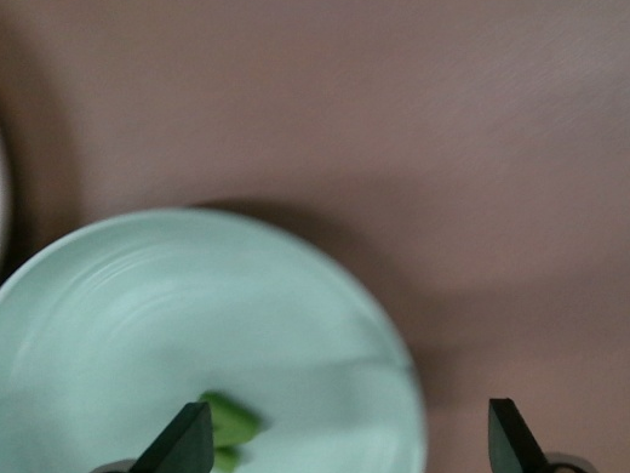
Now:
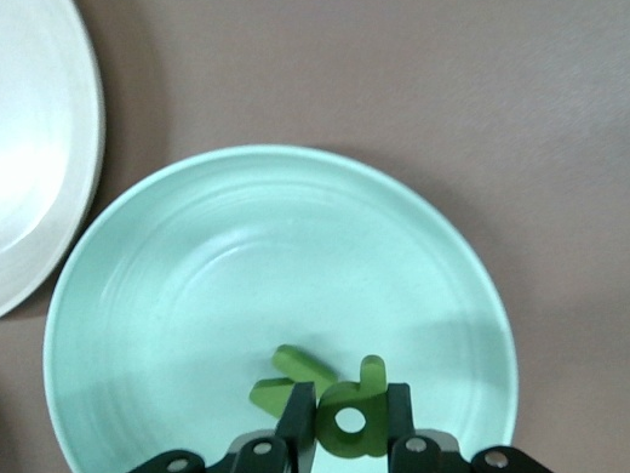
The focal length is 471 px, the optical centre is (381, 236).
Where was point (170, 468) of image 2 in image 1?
on the gripper
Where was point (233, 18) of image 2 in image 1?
[149, 66]
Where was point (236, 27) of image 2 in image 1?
[153, 75]
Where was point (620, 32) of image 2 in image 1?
[529, 70]
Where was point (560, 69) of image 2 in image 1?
[473, 108]
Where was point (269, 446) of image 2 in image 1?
on the gripper
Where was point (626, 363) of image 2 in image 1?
[551, 383]
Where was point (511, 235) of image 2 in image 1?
[435, 269]
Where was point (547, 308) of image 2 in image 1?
[473, 336]
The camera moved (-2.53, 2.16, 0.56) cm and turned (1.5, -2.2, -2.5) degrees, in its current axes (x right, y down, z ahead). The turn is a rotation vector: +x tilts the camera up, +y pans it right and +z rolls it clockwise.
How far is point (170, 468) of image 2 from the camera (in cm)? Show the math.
Match in image 1: it moves with the camera, so can't triangulate
Depth: about 10.6 cm
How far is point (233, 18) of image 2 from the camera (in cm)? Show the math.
Match in image 1: (149, 66)
Lens distortion: small
Corrected for the turn = (149, 66) rotated by (-1.5, 2.2, 2.5) degrees = (180, 73)
Shift in y = 73 - 18 = 55 px
Pixels from centre = 73 - 236 = -163 px
Depth = (focal length * move down - pixels from centre * move ahead) / shift = (471 * 2.16 - (-163) * 0.56) / 55 = (1017.36 - (-91.28)) / 55 = 1108.64 / 55 = 20.2 cm
